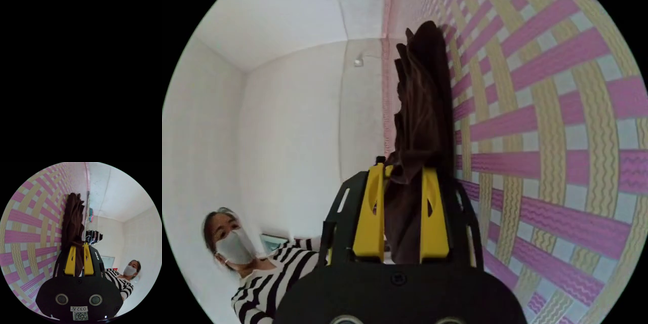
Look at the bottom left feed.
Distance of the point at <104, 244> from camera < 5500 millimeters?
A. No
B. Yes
B.
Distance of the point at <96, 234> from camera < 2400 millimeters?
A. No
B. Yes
B.
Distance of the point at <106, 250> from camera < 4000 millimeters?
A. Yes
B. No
A.
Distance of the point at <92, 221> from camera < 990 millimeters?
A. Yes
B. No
B.
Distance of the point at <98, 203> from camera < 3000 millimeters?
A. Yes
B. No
A.
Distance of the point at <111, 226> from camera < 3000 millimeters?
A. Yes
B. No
A.
